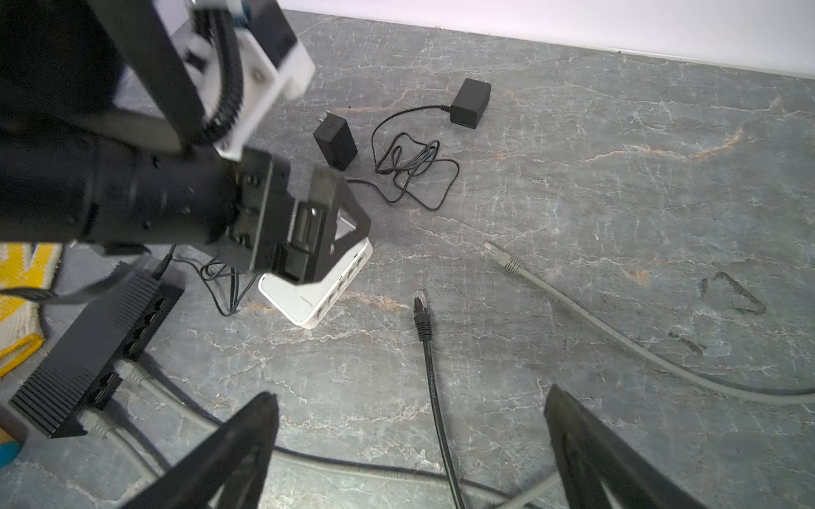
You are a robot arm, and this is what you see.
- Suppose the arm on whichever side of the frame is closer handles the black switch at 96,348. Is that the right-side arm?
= no
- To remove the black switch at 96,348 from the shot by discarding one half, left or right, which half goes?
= left
